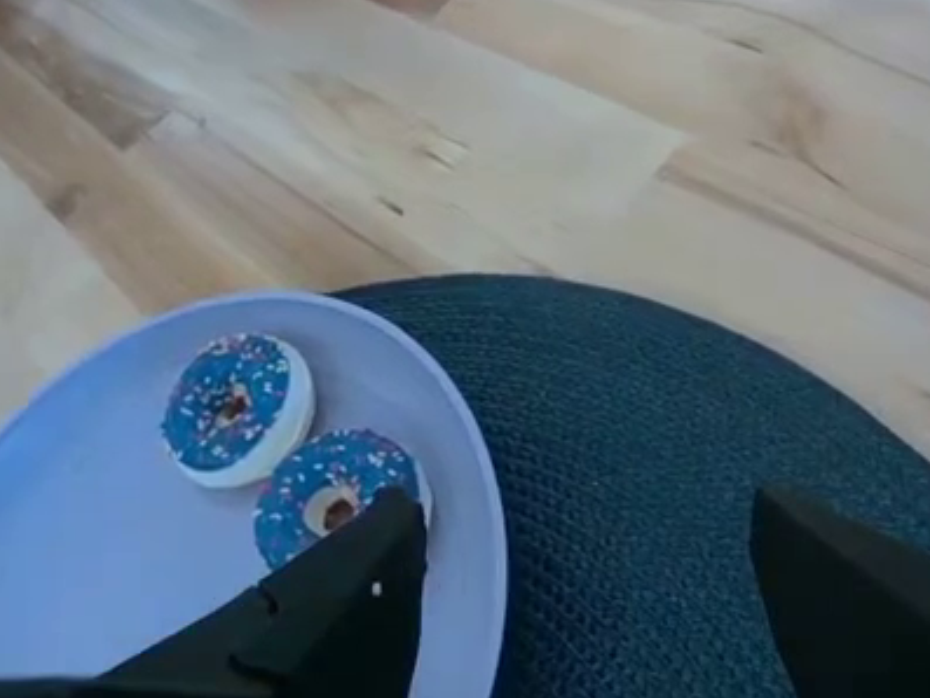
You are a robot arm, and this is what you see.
Question: Would lifting the lavender plate at pixel (x=76, y=553) straight up in the picture leave it on the right side of the image?
Answer: No

Question: If the image were mistakenly rotated a full 360 degrees, which side of centre would the lavender plate at pixel (x=76, y=553) land on, left or right?
Answer: Left

Question: Which direction, right or left, would the small donut at pixel (x=237, y=420) travel in this view if relocated farther from the gripper on the same side?
Answer: Left

